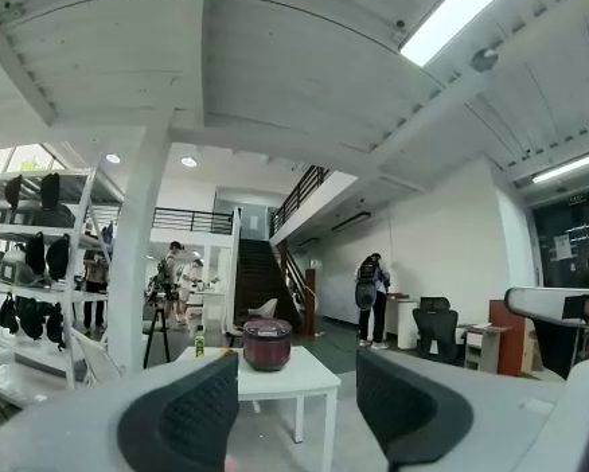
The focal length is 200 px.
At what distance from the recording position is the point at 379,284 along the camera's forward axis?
2.926m

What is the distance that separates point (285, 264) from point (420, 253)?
355.5cm

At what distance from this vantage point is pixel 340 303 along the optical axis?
16.391ft

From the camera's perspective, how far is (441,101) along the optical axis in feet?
4.717

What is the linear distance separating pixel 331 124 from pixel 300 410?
8.644ft

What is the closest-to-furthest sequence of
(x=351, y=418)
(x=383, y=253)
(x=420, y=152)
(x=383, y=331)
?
(x=351, y=418)
(x=420, y=152)
(x=383, y=331)
(x=383, y=253)

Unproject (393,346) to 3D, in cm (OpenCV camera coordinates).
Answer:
(153.2, 168.0, 267.1)

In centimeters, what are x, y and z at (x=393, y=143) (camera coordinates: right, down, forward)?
(110.9, -106.6, 208.4)

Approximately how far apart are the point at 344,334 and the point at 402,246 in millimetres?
2003

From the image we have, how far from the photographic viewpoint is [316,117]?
1971mm

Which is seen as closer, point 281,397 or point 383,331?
point 281,397

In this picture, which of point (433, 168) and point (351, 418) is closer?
point (351, 418)

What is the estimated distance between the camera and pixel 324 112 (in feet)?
6.222

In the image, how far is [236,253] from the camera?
3555 mm

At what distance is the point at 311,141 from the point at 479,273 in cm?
264.9

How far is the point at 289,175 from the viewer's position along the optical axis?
24.770ft

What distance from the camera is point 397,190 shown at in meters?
3.317

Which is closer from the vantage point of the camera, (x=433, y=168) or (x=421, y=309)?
(x=421, y=309)

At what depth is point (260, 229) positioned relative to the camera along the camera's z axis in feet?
24.978

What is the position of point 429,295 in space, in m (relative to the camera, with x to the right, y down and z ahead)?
(2.080, 0.880, 2.691)

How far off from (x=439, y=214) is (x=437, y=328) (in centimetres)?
174.3

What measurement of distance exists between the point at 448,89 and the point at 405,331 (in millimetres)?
2972

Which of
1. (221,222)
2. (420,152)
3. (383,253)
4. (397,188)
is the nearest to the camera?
(420,152)
